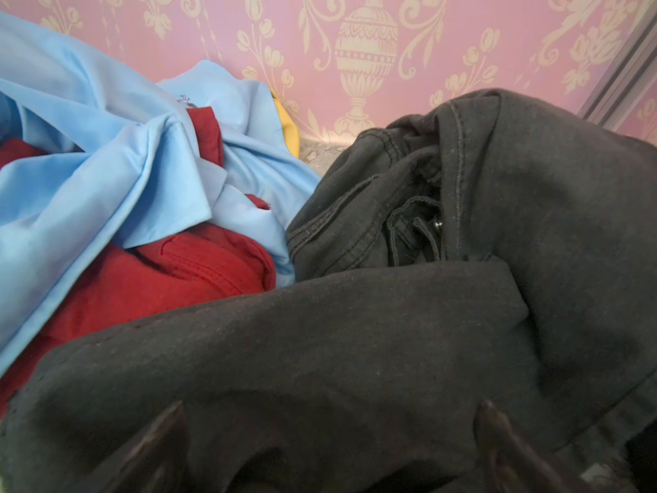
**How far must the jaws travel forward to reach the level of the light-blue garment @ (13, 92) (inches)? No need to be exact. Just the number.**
5

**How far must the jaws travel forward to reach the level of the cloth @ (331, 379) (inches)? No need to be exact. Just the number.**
1

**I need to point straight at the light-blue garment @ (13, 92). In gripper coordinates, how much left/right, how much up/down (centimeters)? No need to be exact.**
left: 17, up: 9

